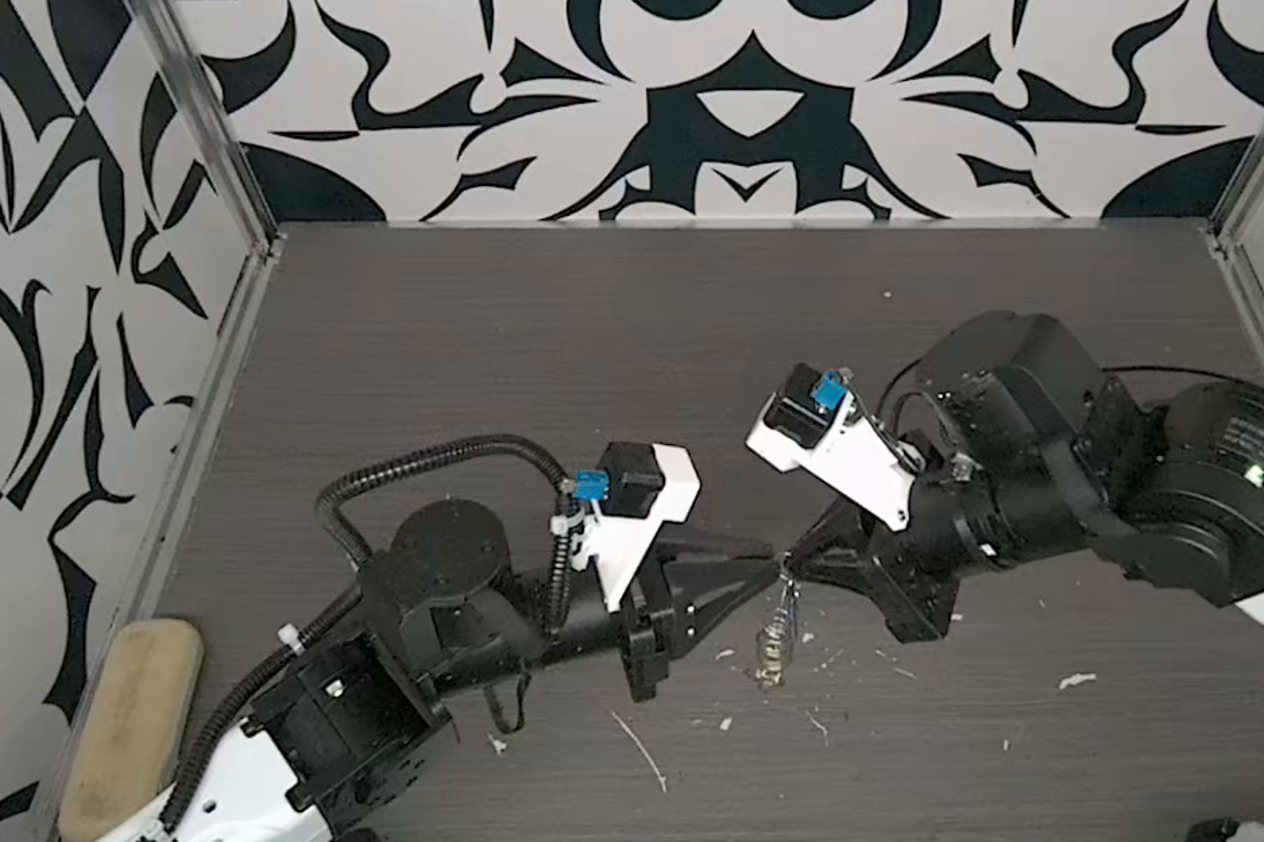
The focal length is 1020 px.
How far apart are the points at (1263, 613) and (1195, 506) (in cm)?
6.6
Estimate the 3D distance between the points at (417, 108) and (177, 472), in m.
0.467
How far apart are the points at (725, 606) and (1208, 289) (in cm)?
86.5
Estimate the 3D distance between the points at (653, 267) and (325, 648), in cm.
75.2
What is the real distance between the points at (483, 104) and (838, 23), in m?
0.402
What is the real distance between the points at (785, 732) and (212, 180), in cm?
87.6
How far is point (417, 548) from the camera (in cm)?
50.2
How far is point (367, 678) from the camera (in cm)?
53.1
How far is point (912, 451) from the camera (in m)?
0.560
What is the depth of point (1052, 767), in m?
0.835
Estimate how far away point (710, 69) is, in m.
1.111
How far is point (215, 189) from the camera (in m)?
1.194
